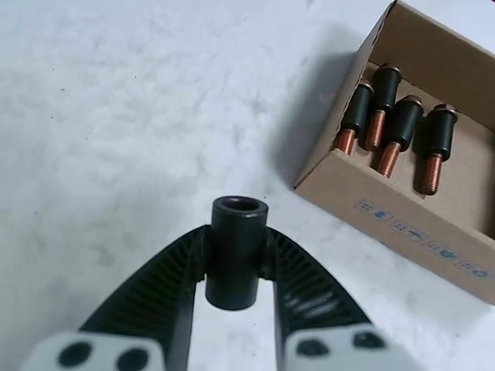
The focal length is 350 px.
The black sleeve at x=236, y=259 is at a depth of 120 millimeters.
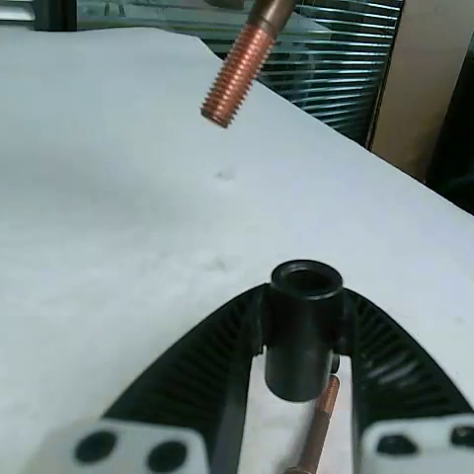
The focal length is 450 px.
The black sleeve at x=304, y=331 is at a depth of 123 millimeters.
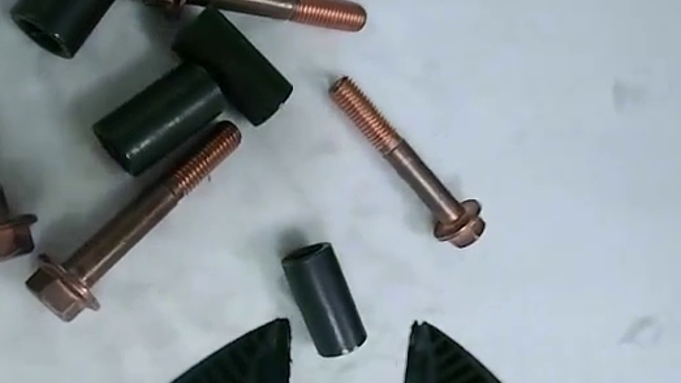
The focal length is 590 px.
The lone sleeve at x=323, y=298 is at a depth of 184 millimeters.
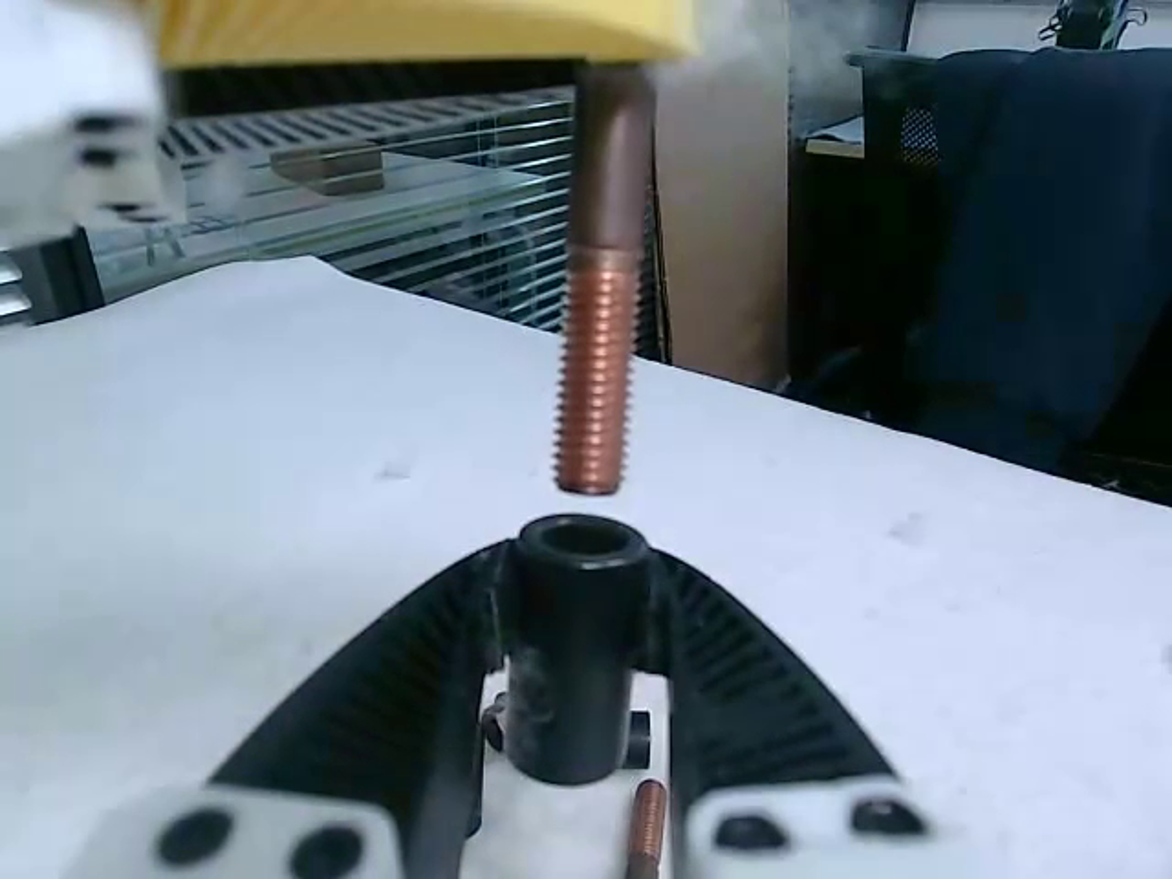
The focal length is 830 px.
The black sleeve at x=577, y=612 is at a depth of 120 millimeters.
